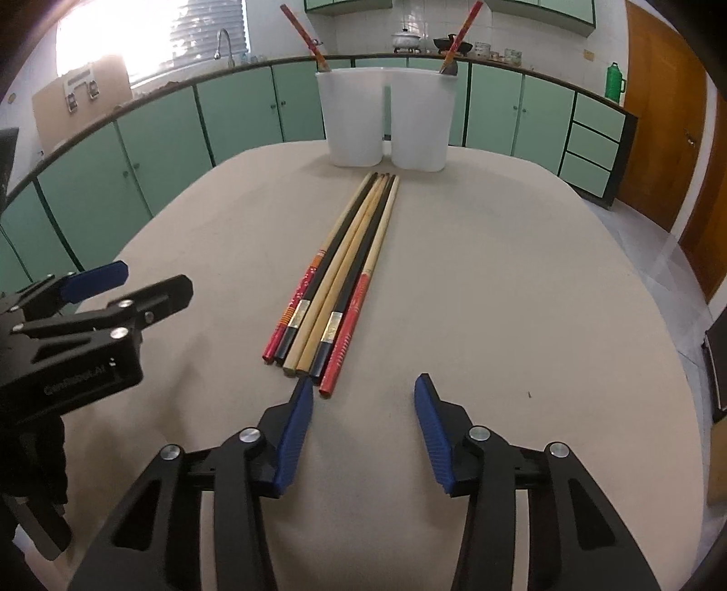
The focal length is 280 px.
[request] Where along the depth axis is point (134, 277), counting from the camera, in centimeters?
[reply] 19.7
[request] Estimate the distance between the camera and point (377, 549). I need it in centimeters.
[reply] 7.9
[request] Point (448, 315) or point (343, 208), which one's closer?
[reply] point (448, 315)
[request] What's the straight distance from point (343, 208) over to point (134, 277), in centimeters?
[reply] 21.1
[request] How far does point (236, 439) lie from the point of view of this shot, in centimeters?
[reply] 7.1
[request] Is point (272, 194) farther from the camera than point (194, 162), or is it the other way around?
[reply] point (194, 162)
